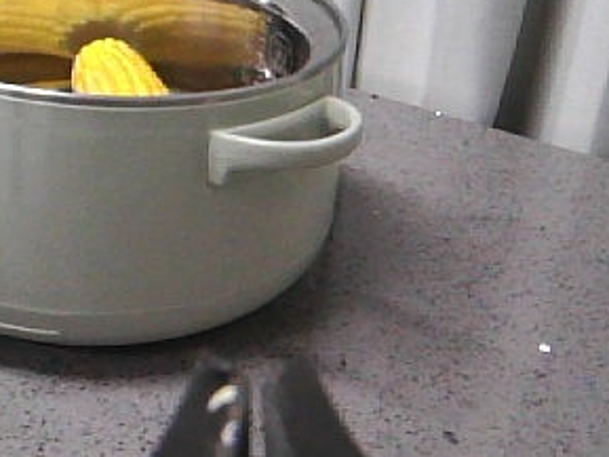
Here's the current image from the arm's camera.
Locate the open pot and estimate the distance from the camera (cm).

(91,175), 41 centimetres

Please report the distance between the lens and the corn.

Approx. 52 centimetres.

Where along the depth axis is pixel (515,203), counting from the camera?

Approx. 66 centimetres.

